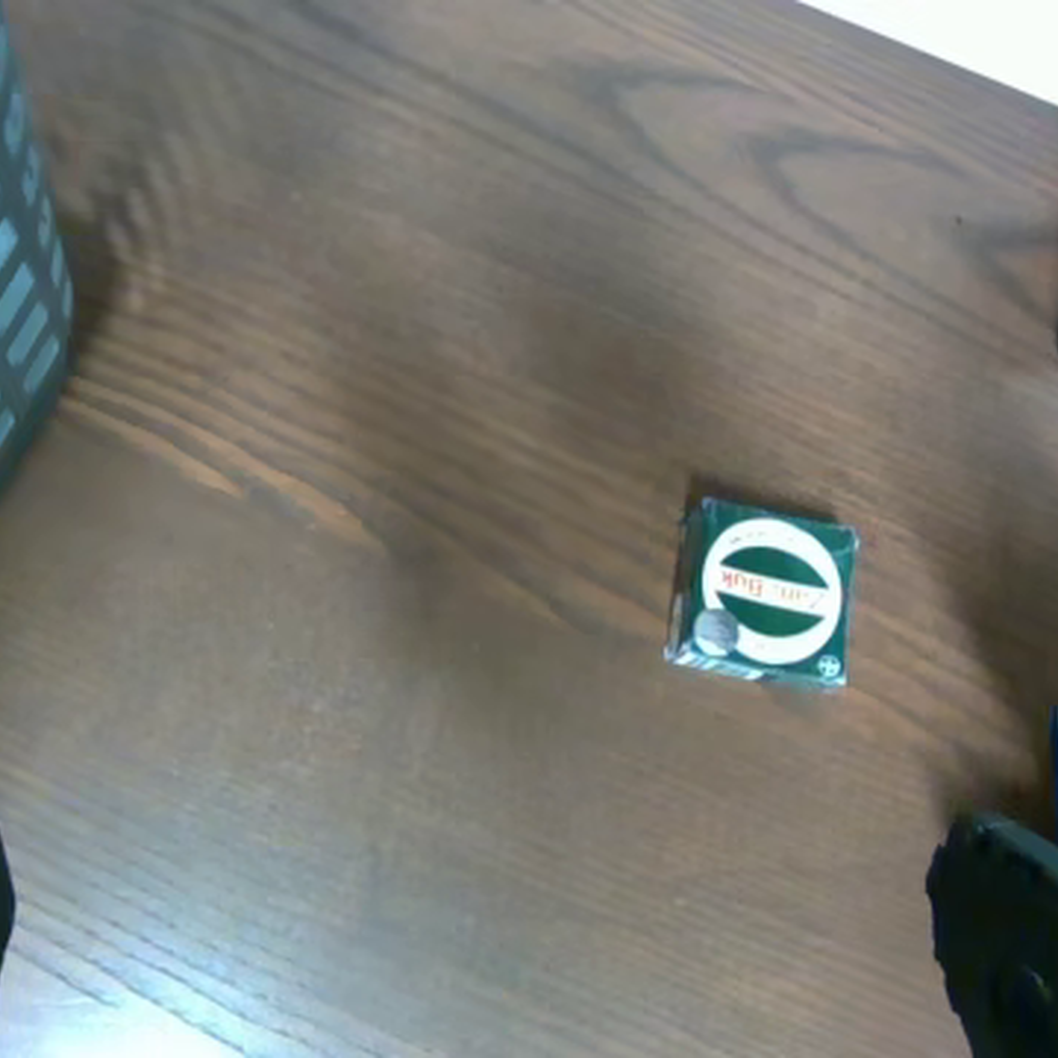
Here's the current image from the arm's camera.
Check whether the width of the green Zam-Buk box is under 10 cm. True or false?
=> true
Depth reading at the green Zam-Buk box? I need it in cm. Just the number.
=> 36.7
